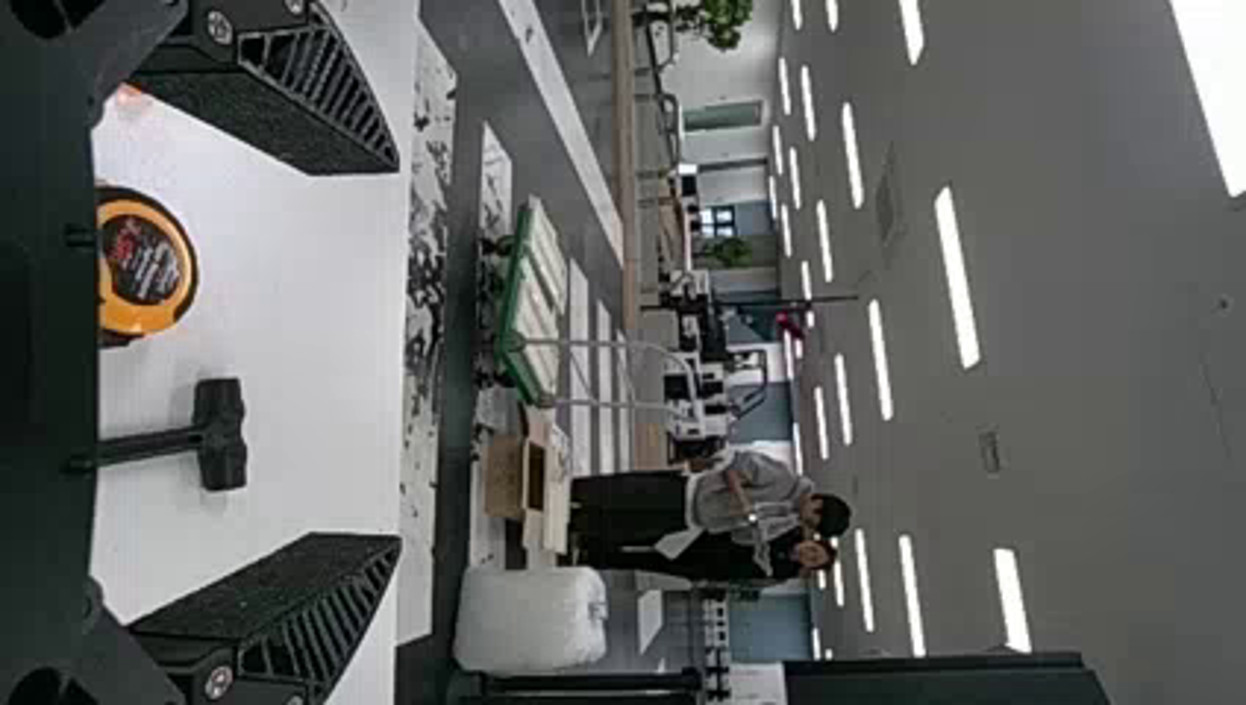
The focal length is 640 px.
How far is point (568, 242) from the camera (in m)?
4.667
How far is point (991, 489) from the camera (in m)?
4.102
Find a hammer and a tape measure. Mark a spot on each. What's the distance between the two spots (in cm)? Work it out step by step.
Hammer: pixel (213, 436), depth ≈ 38.6 cm
Tape measure: pixel (148, 262), depth ≈ 32.2 cm
Gap across the image ≈ 9.8 cm
Depth gap = 38.6 − 32.2 = 6.4 cm
Distance = √(gap across the image² + depth gap²) = √(9.8² + 6.4²) = 11.7 cm
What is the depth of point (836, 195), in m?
8.626
